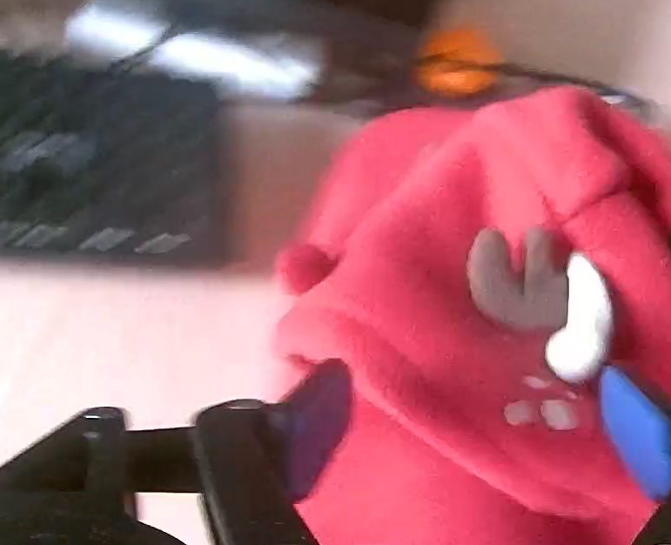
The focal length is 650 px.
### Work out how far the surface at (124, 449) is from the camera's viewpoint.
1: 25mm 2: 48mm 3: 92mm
3

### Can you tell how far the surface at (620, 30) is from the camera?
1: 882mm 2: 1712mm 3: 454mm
3

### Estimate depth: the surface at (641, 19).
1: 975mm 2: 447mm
2

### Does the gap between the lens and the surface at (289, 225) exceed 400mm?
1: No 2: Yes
1

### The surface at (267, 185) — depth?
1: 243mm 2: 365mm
2

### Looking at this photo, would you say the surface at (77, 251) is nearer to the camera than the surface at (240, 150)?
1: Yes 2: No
1

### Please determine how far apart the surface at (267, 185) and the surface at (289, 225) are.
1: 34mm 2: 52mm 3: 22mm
1

